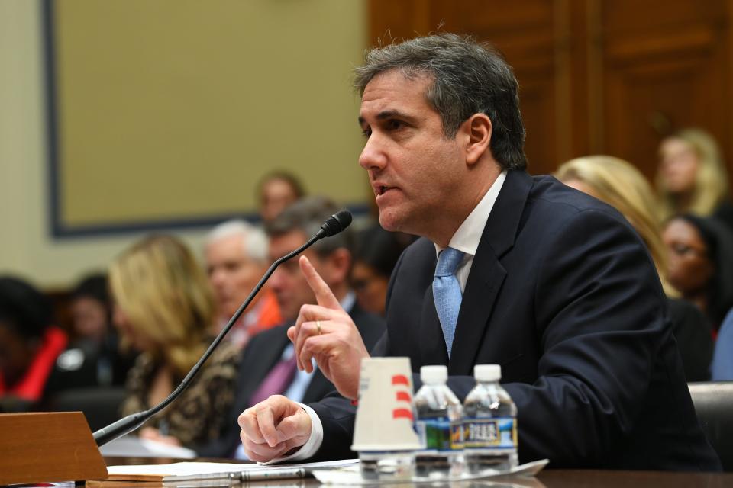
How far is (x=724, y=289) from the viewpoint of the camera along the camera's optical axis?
27.6 ft

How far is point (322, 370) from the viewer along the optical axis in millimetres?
3717

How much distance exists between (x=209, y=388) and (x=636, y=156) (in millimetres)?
5178

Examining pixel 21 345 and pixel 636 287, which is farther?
pixel 21 345

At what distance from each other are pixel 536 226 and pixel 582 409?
0.70 meters

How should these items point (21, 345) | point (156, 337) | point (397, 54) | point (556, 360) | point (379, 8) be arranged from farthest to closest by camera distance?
point (379, 8)
point (21, 345)
point (156, 337)
point (397, 54)
point (556, 360)

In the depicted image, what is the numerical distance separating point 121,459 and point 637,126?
331 inches

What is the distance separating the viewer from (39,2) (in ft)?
54.7

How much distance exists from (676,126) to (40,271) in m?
6.16

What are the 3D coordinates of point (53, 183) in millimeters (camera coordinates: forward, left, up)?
(16656, 2443, 473)

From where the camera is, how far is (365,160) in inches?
170

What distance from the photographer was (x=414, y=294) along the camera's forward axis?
15.1 ft

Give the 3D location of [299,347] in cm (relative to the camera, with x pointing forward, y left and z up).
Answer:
(368, 11, -18)

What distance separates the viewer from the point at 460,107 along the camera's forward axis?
4.34 metres

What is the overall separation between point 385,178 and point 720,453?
88 centimetres

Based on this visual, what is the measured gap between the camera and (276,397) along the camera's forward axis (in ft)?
12.6

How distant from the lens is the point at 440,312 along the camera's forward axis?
14.3 ft

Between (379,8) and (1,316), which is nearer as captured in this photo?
(1,316)

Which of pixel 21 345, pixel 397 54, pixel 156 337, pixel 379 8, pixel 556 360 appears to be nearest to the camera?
pixel 556 360

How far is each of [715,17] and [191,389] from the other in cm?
510

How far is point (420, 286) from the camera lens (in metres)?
4.61

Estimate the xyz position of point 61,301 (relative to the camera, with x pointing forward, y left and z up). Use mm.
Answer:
(16766, 2394, -452)
